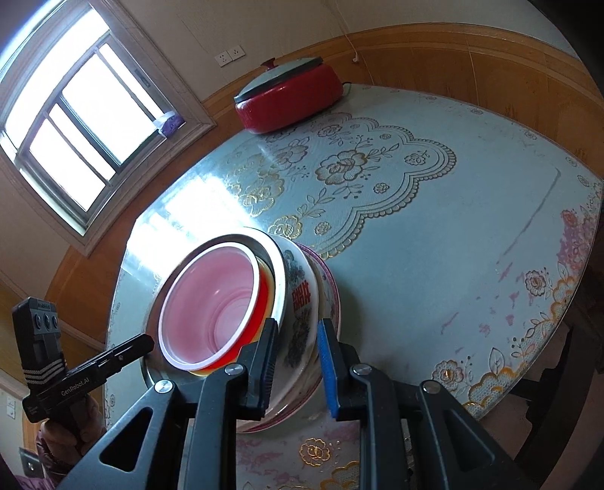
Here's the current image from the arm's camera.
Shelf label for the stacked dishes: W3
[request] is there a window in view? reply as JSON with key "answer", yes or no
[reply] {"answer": "yes"}
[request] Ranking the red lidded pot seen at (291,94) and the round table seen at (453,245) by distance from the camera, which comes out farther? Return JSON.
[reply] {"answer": "red lidded pot"}
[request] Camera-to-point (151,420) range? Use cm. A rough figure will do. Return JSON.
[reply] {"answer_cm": 5}
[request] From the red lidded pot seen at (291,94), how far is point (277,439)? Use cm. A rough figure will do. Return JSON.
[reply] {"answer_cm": 65}
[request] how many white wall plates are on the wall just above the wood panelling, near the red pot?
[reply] There are two white wall plates there.
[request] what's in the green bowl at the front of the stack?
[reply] The bowl at the front of the stack is pink, not green, and it looks empty.
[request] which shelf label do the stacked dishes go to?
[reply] The stacked dishes go to shelf W3.
